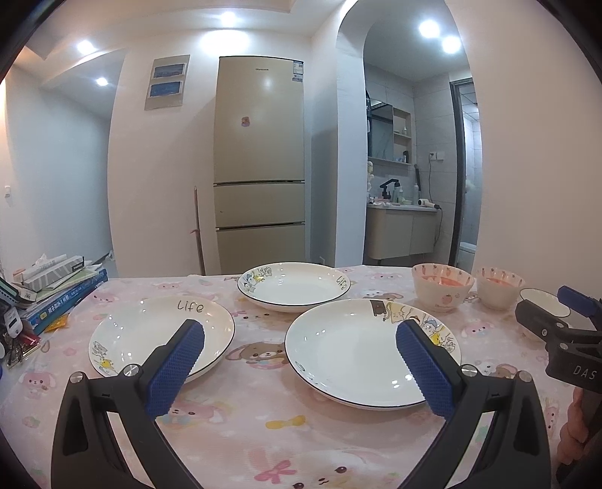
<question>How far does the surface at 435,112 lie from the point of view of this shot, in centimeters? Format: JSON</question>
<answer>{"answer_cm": 173}</answer>
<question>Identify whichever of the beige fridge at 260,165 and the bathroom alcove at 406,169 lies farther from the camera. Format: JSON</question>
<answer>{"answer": "bathroom alcove"}</answer>
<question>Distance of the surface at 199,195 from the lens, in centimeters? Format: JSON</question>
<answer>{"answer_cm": 139}</answer>
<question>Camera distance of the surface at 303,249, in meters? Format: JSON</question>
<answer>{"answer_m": 1.40}</answer>
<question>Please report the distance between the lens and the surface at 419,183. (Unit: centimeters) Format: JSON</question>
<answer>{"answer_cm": 214}</answer>
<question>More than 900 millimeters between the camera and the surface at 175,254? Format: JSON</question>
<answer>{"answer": true}</answer>
